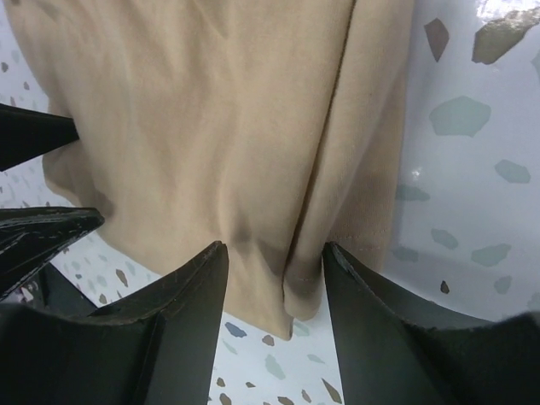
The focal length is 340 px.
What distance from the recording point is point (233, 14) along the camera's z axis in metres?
0.14

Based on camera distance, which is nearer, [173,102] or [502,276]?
[502,276]

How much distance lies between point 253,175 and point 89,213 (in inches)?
4.19

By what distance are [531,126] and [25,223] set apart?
0.22 m

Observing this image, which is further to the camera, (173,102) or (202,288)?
(173,102)

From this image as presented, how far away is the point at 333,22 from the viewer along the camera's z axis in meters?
0.11

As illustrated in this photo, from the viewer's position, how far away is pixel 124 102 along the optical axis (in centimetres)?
18.7

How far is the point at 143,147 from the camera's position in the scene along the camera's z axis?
0.18 meters

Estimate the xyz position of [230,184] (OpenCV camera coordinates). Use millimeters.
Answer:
(-18, -8, 156)

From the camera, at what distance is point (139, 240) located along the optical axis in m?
0.21

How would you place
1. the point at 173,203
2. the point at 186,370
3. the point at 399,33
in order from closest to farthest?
1. the point at 186,370
2. the point at 399,33
3. the point at 173,203

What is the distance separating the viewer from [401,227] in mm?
146

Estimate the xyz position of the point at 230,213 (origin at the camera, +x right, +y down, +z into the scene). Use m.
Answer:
(-0.019, 0.005, 0.160)

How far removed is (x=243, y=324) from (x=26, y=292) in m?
0.41

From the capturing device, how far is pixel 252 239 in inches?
6.22

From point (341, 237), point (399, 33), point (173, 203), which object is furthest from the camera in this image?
point (173, 203)

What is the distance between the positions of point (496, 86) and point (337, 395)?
0.19m

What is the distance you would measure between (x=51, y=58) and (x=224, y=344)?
0.23 m

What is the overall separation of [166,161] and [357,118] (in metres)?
0.11

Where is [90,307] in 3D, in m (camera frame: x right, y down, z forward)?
(-0.207, 0.121, 0.387)

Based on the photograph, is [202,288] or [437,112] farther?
[437,112]

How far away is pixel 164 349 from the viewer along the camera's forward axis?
0.07 metres

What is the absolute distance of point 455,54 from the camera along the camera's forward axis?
11.6 centimetres
